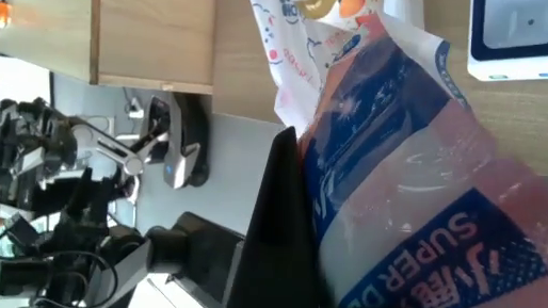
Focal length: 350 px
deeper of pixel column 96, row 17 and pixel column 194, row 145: Pixel column 194, row 145.
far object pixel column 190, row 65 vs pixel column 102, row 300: Pixel column 190, row 65.
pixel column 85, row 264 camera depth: 546 mm.
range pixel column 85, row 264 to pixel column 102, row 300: 64 mm.
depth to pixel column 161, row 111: 2022 mm.
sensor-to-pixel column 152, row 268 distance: 622 mm.
